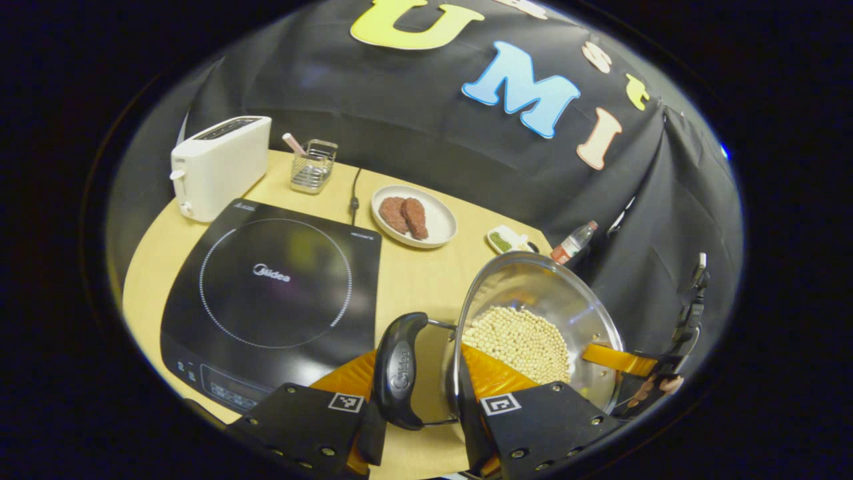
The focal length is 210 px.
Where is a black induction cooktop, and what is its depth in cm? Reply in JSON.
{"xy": [270, 311], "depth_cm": 18.7}
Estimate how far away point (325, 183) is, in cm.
45.4
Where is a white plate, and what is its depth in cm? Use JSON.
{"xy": [440, 215], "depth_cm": 55.2}
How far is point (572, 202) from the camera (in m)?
0.79
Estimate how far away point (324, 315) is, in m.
0.22
